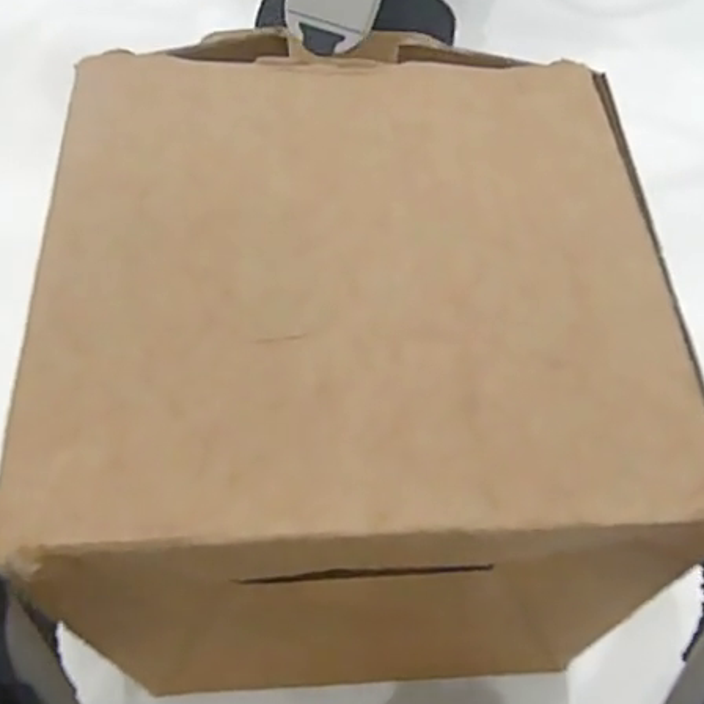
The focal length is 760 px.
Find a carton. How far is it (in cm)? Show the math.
Position in the image: (352, 329)
Opposite edges: (15, 377), (696, 363)
Size in the image = √((696 − 15)² + (377 − 363)²) = 681 px
Physical size ≈ 8.1 cm
Distance from the camera = focal length × physical size / size in the image = 760 × 8.1 / 681 = 9.0 cm
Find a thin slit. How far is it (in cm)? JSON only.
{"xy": [368, 574], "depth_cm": 8.5}
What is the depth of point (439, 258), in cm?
9.9
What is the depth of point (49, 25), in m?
0.245
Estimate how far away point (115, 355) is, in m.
0.089
